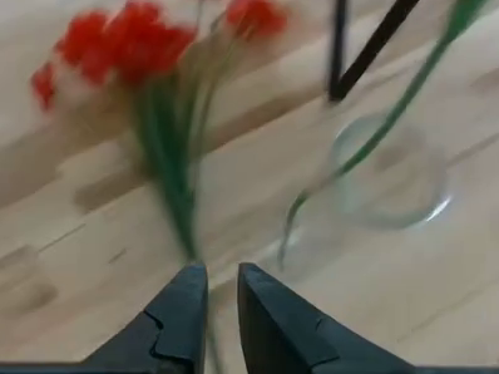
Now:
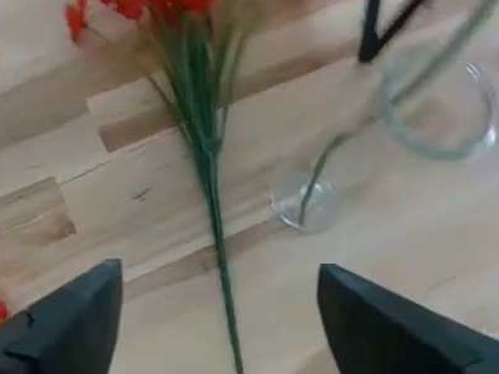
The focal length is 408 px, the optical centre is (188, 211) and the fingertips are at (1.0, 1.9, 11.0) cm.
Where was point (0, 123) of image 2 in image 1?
out of view
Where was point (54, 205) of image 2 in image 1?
[29, 275]
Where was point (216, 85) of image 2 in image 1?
[185, 142]
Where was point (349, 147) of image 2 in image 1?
[313, 203]
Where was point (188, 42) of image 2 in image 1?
[154, 102]
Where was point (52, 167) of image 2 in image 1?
[27, 235]
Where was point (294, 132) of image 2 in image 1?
[268, 179]
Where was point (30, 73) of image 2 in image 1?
[2, 143]
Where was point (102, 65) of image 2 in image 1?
[72, 130]
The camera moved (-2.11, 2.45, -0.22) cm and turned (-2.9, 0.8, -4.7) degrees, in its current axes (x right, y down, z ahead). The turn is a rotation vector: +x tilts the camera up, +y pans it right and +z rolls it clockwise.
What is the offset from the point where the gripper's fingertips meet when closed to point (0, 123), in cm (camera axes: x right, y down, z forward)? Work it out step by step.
Match in image 1: out of view, so can't triangulate
Depth ≈ 28.9 cm
Right of the camera = (x - centre x) · depth / focal length = (0 - 188) · 28.9 / 408 = -13.3 cm
Down from the camera = (y - centre y) · depth / focal length = (123 - 211) · 28.9 / 408 = -6.2 cm
From the fingertips = (right, down, depth) - fingertips = (-13.3, -6.2, 28.9) - (1.0, 1.9, 11.0) = (-14.3, -8.1, 17.9) cm
Between the fingers? no
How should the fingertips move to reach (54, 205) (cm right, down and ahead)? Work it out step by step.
Match in image 1: (29, 275)
Lens distortion: small
With the camera's turn undone = (29, 275) rotated by (2.9, -0.8, 4.7) degrees = (19, 241)
Shift in y = 241 - 205 = 36 px
Pixels from centre = 241 - 211 = 30 px
Depth = (focal length · move down - pixels from centre · move ahead) / shift = (408 · 2.45 - 30 · (-0.22)) / 36 = (999.6 - (-6.6)) / 36 = 1006.2 / 36 = 28.0 cm
Right of the camera = (x - centre x) · depth / focal length = (54 - 188) · 28.0 / 408 = -9.2 cm
Down from the camera = (y - centre y) · depth / focal length = (205 - 211) · 28.0 / 408 = -0.4 cm
From the fingertips = (right, down, depth) - fingertips = (-9.2, -0.4, 28.0) - (1.0, 1.9, 11.0) = (-10.2, -2.3, 17.0) cm
Between the fingers? no
